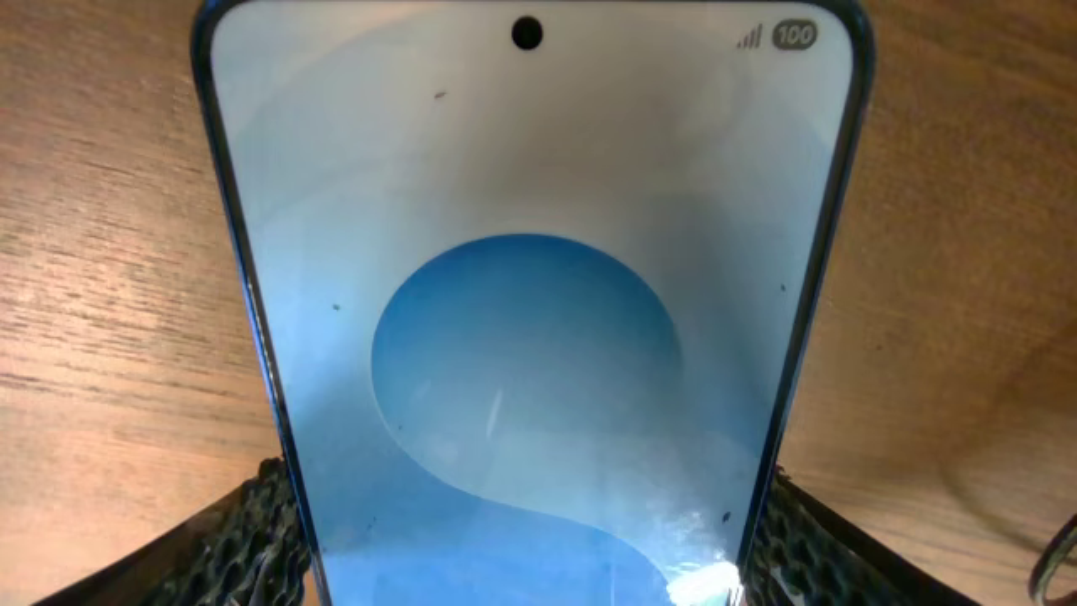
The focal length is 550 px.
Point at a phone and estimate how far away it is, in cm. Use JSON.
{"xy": [532, 177], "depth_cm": 6.5}
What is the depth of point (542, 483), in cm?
8.4
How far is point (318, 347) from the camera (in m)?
0.075
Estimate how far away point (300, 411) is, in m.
0.079
